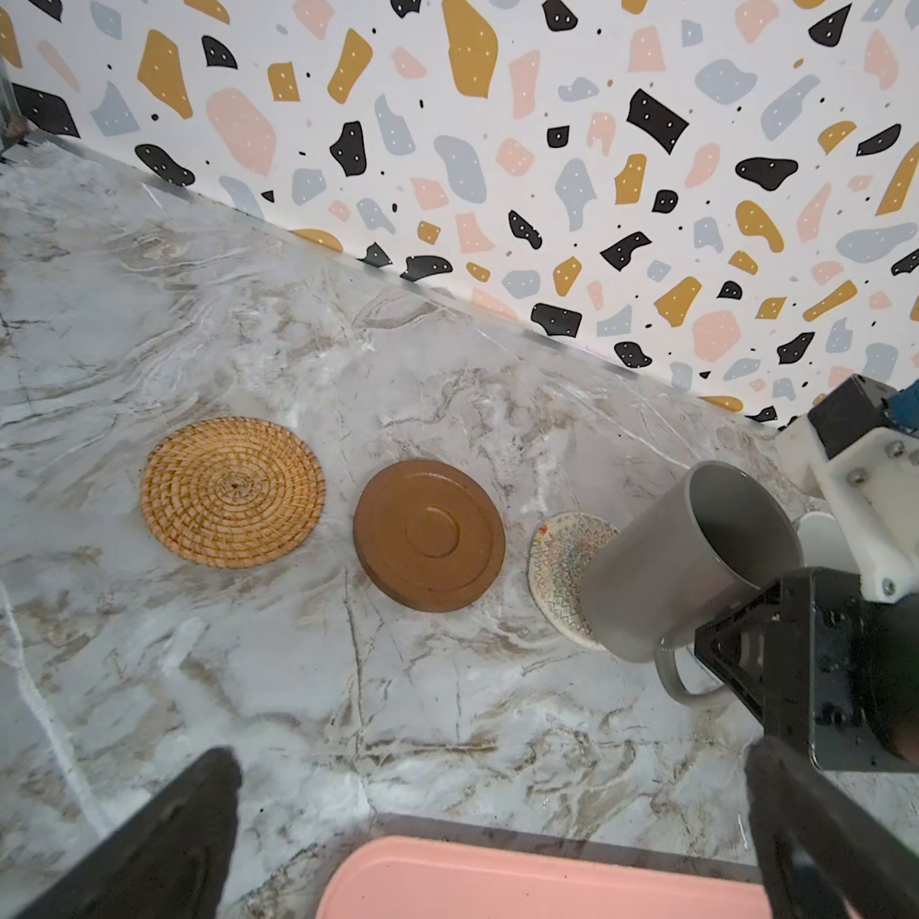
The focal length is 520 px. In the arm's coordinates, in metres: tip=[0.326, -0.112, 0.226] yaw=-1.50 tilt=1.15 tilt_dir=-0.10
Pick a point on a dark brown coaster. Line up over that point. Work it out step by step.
Dark brown coaster: at (430, 528)
Where the gripper would land: (321, 865)
Gap right in the image ≈ 0.039 m
Gap up in the image ≈ 0.186 m
Image right, in the arm's axes = (cos(yaw), sin(yaw)) = (cos(-1.50), sin(-1.50)) = (0.071, -0.997)
Image up, in the arm's axes = (-sin(yaw), cos(yaw)) = (0.997, 0.071)
Move = gap right × image right + gap up × image up = 0.039 × (0.071, -0.997) + 0.186 × (0.997, 0.071) = (0.188, -0.026) m
New position = tip + move = (0.326, -0.112) + (0.188, -0.026) = (0.514, -0.138) m
Length of the move = √(0.188² + (-0.026)²) = 0.190 m
Already lined up (within 0.02 m)? 0.190 ≥ 0.02, so no
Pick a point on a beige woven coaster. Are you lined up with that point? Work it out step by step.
Beige woven coaster: at (230, 480)
Where the gripper would land: (321, 865)
Gap right in the image ≈ -0.094 m
Gap up in the image ≈ 0.191 m
Image right, in the arm's axes = (cos(yaw), sin(yaw)) = (cos(-1.50), sin(-1.50)) = (0.071, -0.997)
Image up, in the arm's axes = (-sin(yaw), cos(yaw)) = (0.997, 0.071)
Move = gap right × image right + gap up × image up = -0.094 × (0.071, -0.997) + 0.191 × (0.997, 0.071) = (0.184, 0.107) m
New position = tip + move = (0.326, -0.112) + (0.184, 0.107) = (0.510, -0.005) m
Length of the move = √(0.184² + 0.107²) = 0.213 m
Lined up (within 0.02 m)? 0.213 ≥ 0.02, so no
